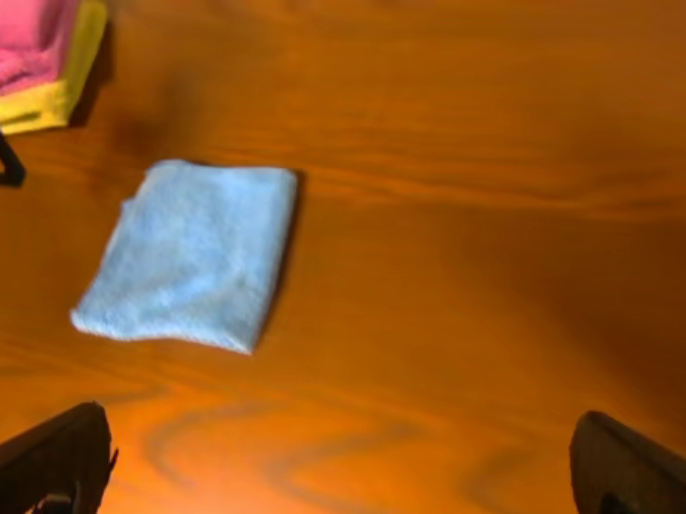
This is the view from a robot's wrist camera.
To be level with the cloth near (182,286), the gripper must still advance 10.8 inches.
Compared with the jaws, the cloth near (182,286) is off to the left.
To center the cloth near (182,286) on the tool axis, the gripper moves 4.9 inches to the left and 4.1 inches down.
